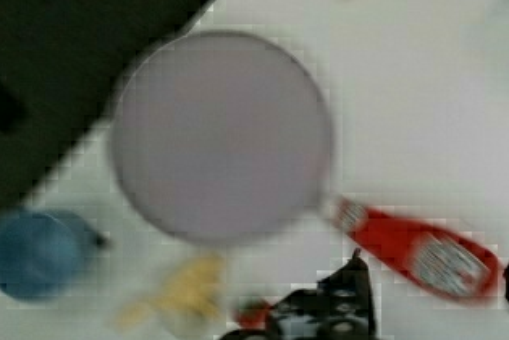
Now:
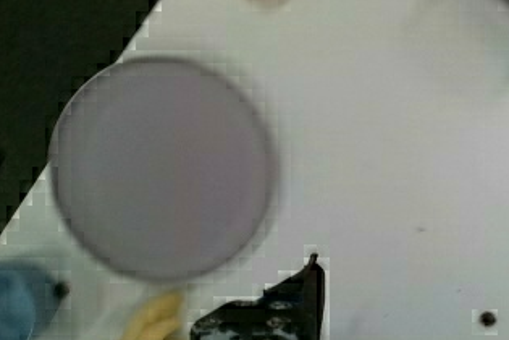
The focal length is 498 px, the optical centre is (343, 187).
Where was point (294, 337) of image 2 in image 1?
on the gripper
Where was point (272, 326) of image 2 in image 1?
on the gripper
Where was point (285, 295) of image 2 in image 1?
on the gripper
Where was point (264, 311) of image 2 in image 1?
on the gripper
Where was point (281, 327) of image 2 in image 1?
on the gripper
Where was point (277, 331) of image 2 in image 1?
on the gripper
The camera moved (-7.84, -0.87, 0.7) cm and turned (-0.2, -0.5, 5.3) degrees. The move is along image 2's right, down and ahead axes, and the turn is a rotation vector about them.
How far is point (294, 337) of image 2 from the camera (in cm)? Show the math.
In image 1: it moves with the camera, so can't triangulate
Estimated depth: about 10.9 cm
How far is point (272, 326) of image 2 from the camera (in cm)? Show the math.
In image 1: it moves with the camera, so can't triangulate
Estimated depth: about 11.0 cm
